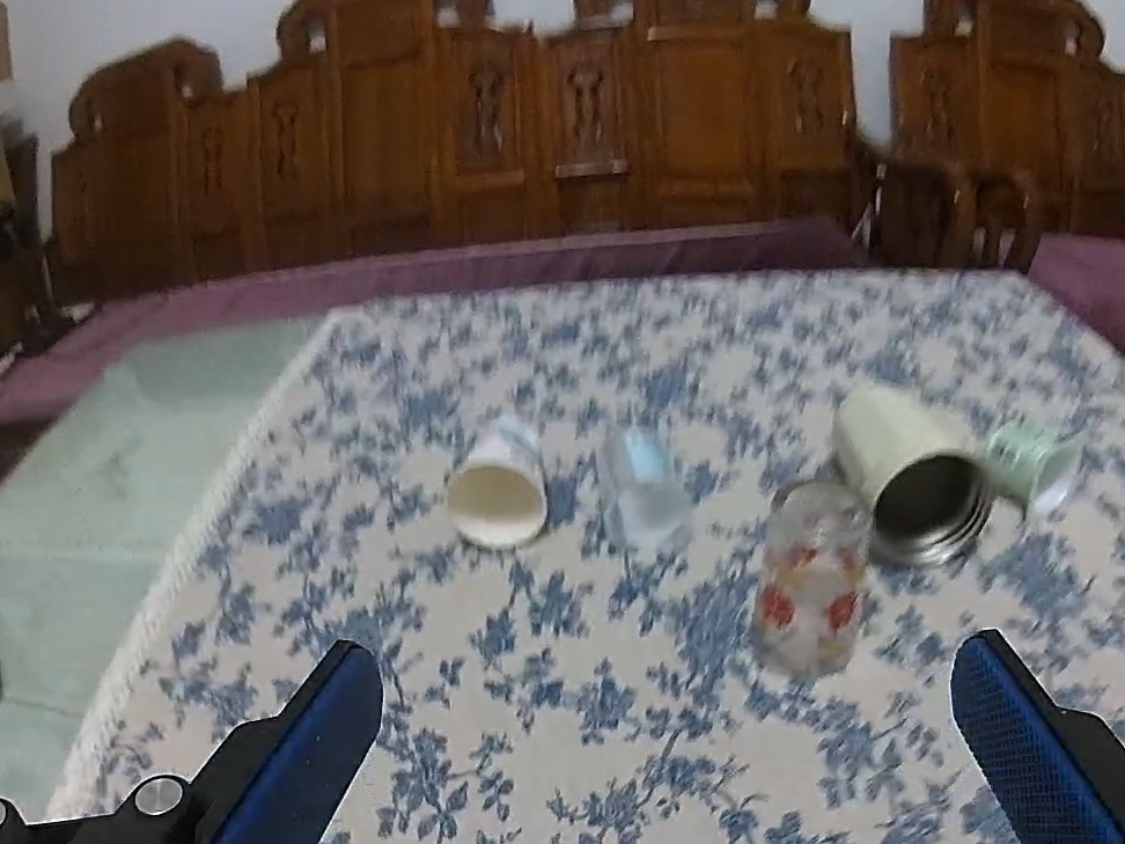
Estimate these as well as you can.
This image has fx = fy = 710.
Q: how far away is the metal-lined cup at (924, 452) from the paper cup at (499, 487)
Measure in cm. Answer in JSON.
A: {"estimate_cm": 28}
Q: How wide does the hand have to open to take the paper cup at (499, 487) in cm? Answer in JSON.
A: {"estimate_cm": 7}
Q: Can you tell how far the metal-lined cup at (924, 452) is from the camera in cm? Answer in JSON.
A: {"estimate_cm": 42}
Q: What depth does the camera see the paper cup at (499, 487) at in cm? Answer in JSON.
A: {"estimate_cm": 48}
